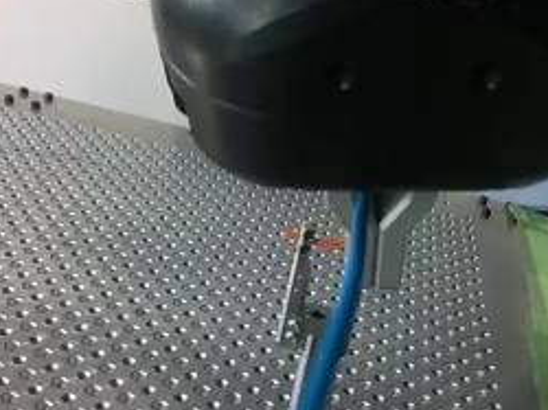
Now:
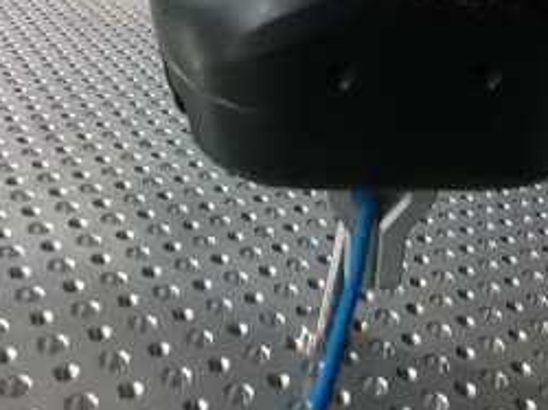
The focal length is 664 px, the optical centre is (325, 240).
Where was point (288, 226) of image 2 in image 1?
[250, 389]
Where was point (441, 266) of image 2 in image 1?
out of view
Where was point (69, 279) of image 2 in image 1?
out of view
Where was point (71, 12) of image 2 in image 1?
[60, 147]
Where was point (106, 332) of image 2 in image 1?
out of view
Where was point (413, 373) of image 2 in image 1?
out of view
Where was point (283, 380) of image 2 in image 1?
out of view
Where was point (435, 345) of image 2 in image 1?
out of view
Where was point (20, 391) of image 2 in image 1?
out of view
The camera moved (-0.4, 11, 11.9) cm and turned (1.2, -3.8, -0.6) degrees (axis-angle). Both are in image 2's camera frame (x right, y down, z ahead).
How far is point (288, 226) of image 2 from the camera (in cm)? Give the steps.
In image 1: (250, 389)
Lens distortion: small
With the camera's turn undone = (250, 389) rotated by (-1.2, 3.8, 0.6) degrees = (292, 402)
Shift in y = 402 - 226 = 176 px
Pixels from centre = 402 - 240 = 162 px
Depth = (focal length × move down - pixels from centre × move ahead) / shift = (664 × 11 - 162 × 11.9) / 176 = (7304 - 1927.8) / 176 = 5376.2 / 176 = 30.5 cm
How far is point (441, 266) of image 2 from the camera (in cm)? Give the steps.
In image 1: out of view, so can't triangulate
Estimated depth ≈ 29.2 cm
